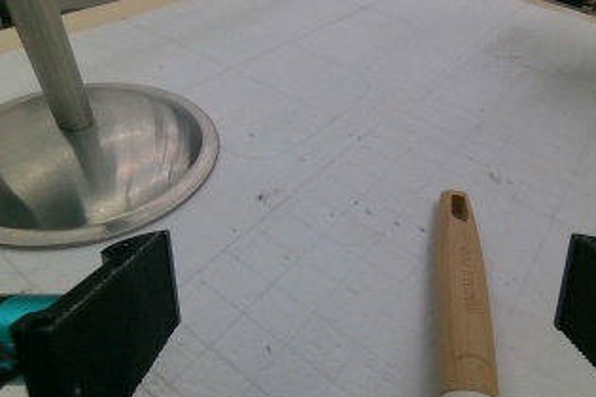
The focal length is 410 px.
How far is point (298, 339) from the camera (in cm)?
16.8
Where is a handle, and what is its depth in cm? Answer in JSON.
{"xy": [468, 377], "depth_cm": 14.4}
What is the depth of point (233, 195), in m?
0.221
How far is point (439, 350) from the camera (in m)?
0.158
